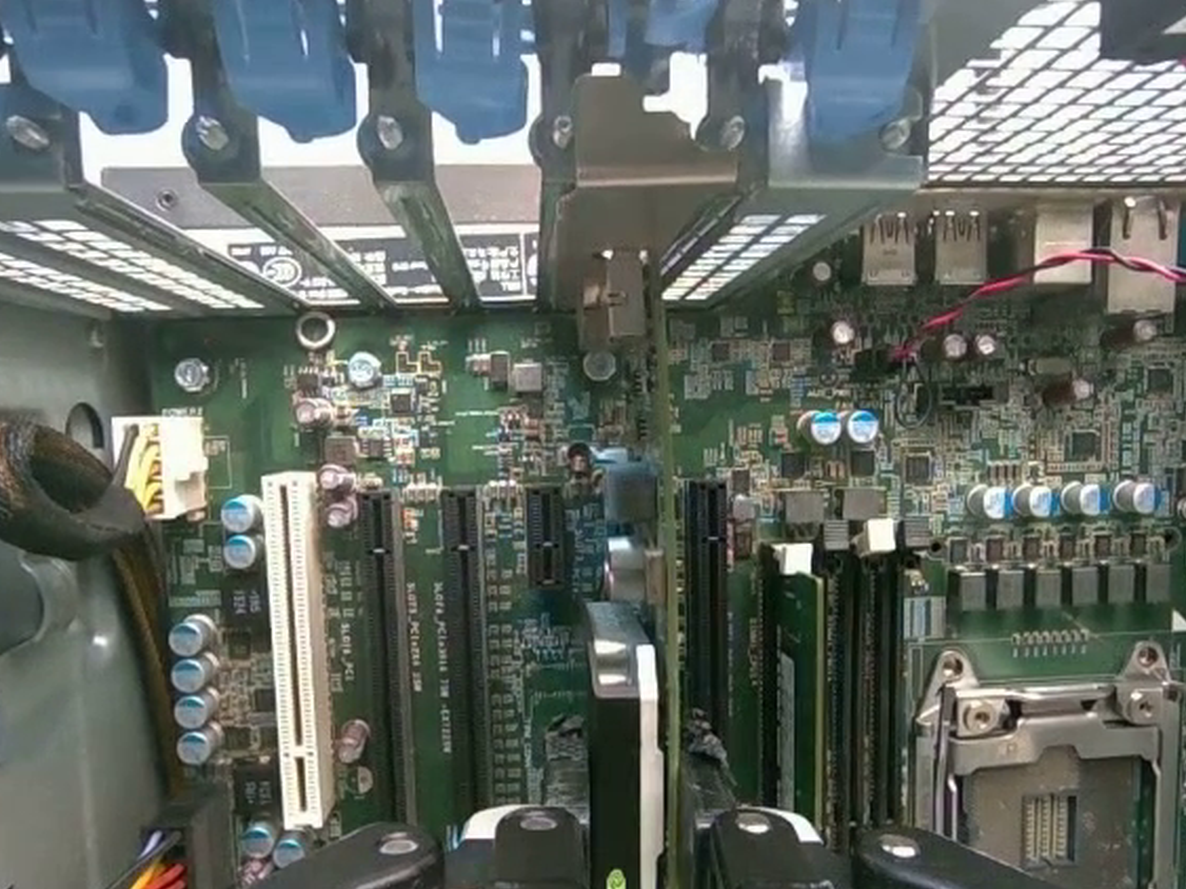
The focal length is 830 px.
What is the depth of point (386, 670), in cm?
21.0
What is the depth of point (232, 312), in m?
0.193
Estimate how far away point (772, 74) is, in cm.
9.9
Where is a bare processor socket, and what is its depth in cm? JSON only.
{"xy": [1048, 780], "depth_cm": 22.5}
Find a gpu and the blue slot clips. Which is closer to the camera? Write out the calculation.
Gpu: pixel (622, 765), depth ≈ 13.4 cm
Blue slot clips: pixel (466, 53), depth ≈ 8.6 cm
Compare the depths: 8.6 < 13.4
Answer: blue slot clips
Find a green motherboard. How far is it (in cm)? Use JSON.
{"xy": [447, 409], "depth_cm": 20.8}
